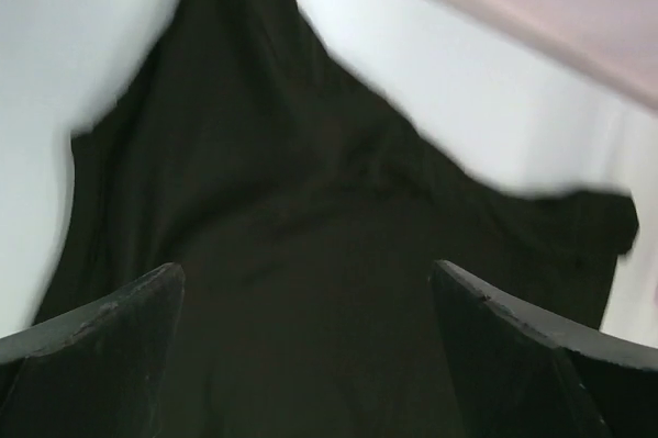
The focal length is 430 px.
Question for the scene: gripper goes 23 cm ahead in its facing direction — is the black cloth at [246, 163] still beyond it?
no
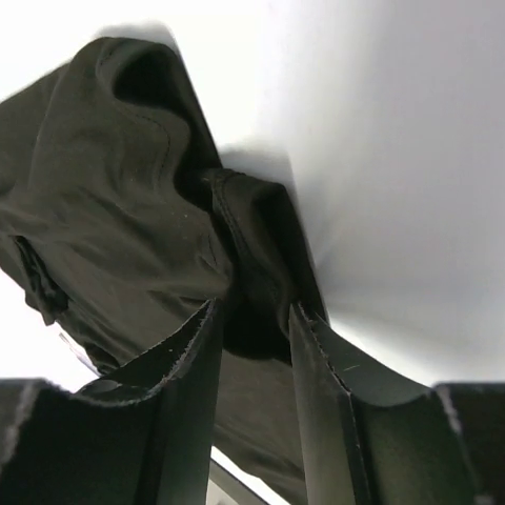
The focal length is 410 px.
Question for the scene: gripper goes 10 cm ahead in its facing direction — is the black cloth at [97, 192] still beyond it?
no
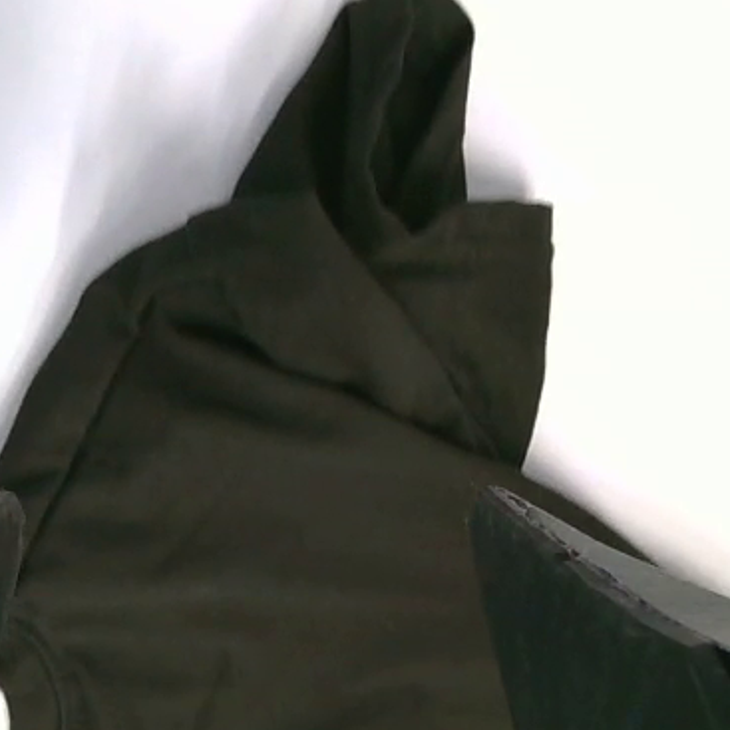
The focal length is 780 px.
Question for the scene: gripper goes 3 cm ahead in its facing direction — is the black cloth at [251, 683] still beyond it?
no
